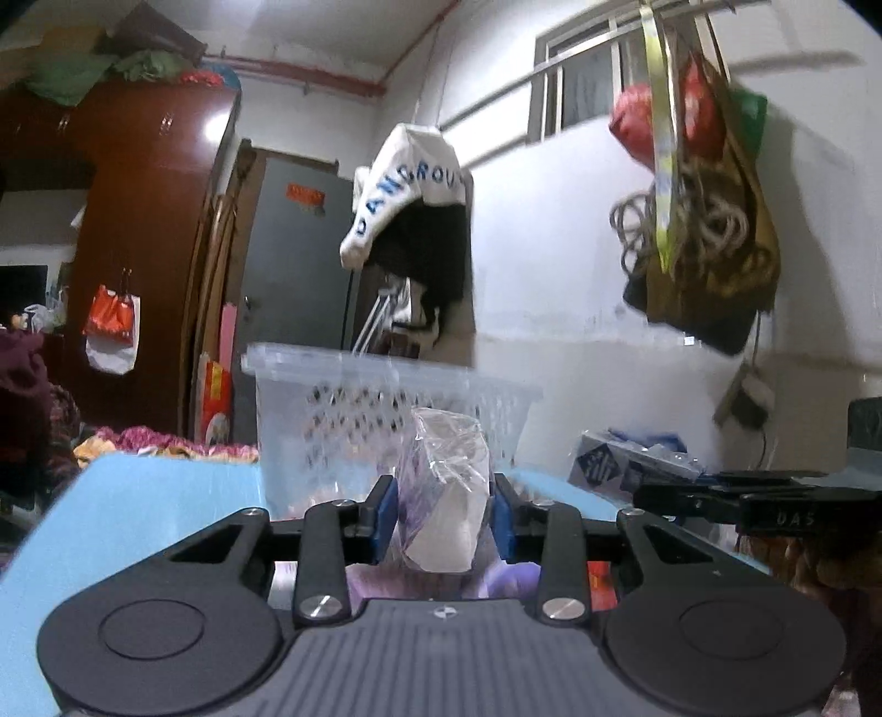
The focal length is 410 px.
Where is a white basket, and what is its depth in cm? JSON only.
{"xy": [332, 412], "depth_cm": 31.7}
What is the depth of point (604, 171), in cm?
96.5
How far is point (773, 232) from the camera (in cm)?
44.4
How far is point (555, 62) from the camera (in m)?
0.91
